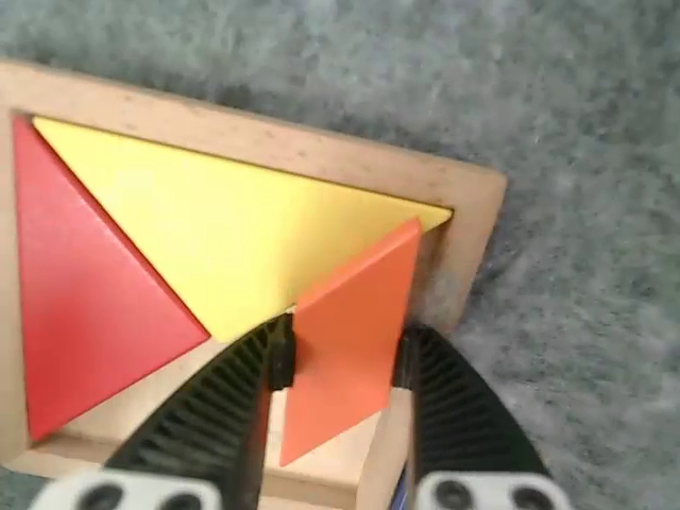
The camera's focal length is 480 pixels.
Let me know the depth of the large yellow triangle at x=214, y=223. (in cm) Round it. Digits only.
12

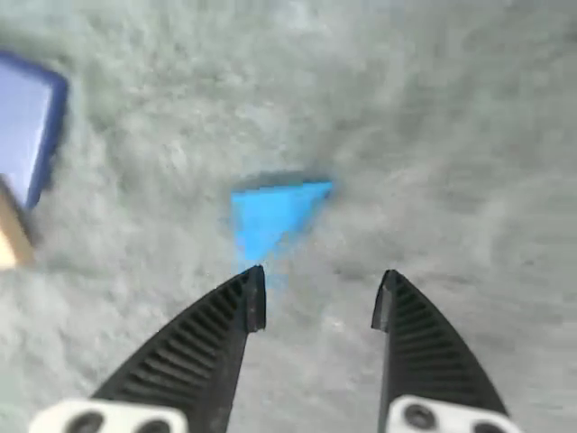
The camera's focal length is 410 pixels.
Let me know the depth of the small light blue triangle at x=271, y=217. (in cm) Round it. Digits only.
15

